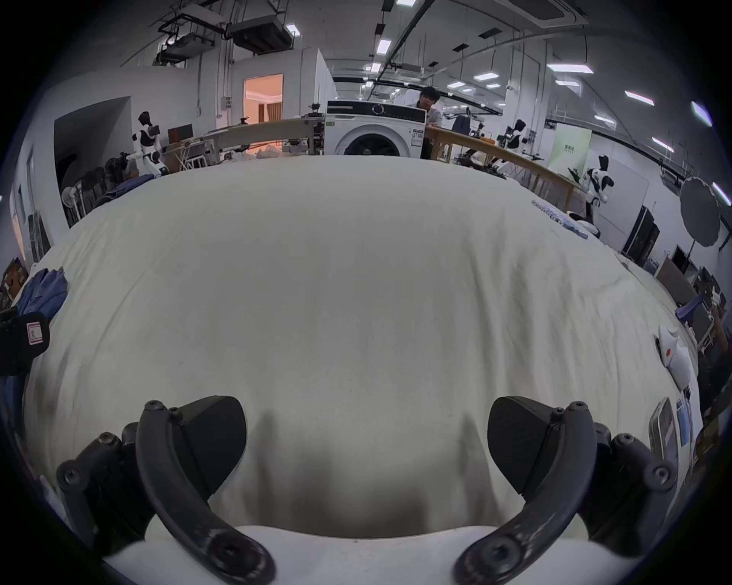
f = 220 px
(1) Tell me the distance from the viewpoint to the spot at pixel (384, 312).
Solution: 0.138 m.
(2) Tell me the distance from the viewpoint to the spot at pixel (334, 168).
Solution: 0.449 m.
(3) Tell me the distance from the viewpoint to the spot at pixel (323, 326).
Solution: 0.126 m.
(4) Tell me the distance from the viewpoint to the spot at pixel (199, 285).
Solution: 0.140 m.
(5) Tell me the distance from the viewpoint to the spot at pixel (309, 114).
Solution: 1.888 m.
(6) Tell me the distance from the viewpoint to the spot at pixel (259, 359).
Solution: 0.106 m.
